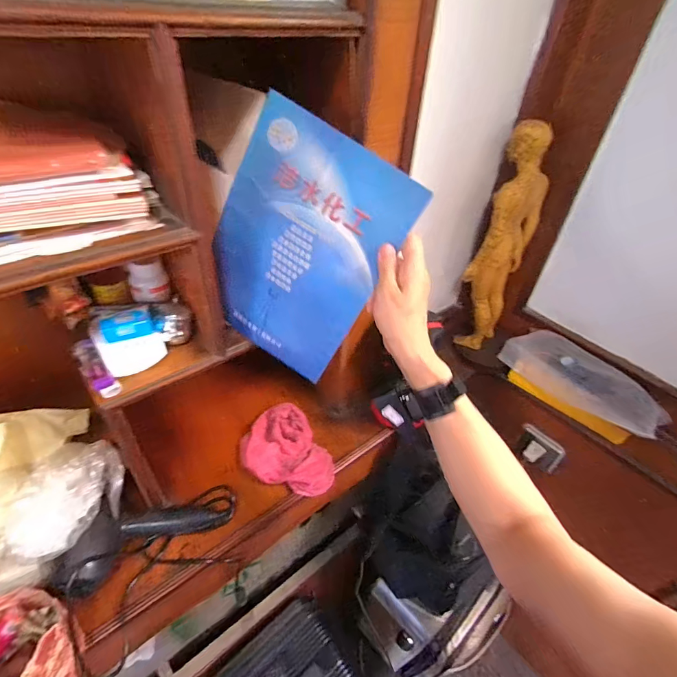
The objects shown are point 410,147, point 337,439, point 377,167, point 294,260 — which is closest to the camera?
point 377,167

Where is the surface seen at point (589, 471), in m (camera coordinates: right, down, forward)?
(0.540, 0.286, 0.846)

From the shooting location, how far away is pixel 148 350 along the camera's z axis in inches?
19.46

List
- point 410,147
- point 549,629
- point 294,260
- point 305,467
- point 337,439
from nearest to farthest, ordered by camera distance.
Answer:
point 549,629 < point 294,260 < point 410,147 < point 305,467 < point 337,439

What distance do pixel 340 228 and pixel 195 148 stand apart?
168mm

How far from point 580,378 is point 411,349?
21.67 inches

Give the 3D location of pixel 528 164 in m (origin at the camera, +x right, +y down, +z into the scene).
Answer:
(0.331, -0.303, 0.685)

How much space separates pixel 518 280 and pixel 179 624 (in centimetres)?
104.2

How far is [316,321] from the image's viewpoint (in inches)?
19.62

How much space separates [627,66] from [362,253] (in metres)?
0.57

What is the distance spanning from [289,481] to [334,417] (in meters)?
0.18

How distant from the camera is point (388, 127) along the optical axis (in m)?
0.51

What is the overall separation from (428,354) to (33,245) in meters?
0.40

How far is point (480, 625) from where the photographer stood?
34.04 inches

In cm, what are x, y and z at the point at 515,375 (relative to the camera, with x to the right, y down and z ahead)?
(39.9, 8.4, 88.3)

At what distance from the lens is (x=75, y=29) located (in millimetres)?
283

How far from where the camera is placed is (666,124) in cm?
40.0

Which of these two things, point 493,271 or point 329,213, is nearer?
point 329,213

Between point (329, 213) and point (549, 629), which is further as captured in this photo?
point (329, 213)

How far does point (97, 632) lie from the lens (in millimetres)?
511

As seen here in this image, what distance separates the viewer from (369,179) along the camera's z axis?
429mm

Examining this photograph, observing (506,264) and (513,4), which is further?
(506,264)

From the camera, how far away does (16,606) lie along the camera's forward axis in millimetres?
483
